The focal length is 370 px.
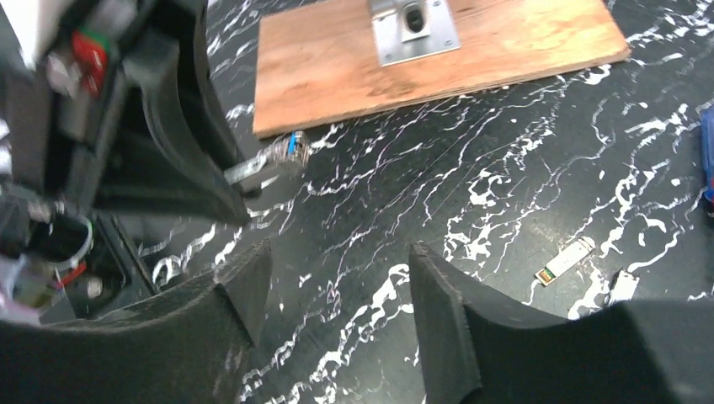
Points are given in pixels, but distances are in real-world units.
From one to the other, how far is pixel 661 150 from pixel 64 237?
644 mm

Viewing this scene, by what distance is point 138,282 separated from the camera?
420 millimetres

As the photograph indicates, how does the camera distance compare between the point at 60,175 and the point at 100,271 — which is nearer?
the point at 60,175

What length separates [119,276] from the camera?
16.73 inches

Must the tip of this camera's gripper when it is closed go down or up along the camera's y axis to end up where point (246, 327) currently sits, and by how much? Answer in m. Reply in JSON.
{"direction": "down", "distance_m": 0.019}

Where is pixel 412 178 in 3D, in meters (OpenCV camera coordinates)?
(0.059, -0.029, 0.394)

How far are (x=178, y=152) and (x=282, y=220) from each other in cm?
27.0

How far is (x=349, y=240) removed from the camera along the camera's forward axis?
0.381 meters

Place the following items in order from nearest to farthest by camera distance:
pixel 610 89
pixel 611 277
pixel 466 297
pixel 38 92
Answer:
pixel 466 297
pixel 38 92
pixel 611 277
pixel 610 89

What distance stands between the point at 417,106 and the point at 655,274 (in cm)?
28.3

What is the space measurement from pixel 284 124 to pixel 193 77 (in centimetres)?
30.6

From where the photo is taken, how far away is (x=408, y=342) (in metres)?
0.325

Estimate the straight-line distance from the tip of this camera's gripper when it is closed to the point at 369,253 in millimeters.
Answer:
223

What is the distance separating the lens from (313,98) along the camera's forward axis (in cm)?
46.0

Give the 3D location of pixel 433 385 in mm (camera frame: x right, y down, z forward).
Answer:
(21, 51, 103)

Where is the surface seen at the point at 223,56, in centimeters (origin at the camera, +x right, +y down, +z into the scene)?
(-20.7, -22.9, 55.9)

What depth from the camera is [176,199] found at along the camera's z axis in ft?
0.595

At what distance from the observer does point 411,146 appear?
412mm

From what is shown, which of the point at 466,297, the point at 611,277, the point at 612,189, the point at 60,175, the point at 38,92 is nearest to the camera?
the point at 466,297

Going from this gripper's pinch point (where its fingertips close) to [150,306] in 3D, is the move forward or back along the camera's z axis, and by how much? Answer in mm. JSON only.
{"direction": "back", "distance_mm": 69}

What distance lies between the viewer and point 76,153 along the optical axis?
0.134m

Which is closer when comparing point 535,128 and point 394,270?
point 394,270

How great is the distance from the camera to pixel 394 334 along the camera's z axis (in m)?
0.331

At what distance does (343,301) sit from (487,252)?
5.71 inches

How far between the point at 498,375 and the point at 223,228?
407 mm

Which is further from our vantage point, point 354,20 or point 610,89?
point 354,20

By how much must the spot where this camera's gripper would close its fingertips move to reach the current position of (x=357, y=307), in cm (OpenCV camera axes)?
(0.8, 8.0, 20.0)
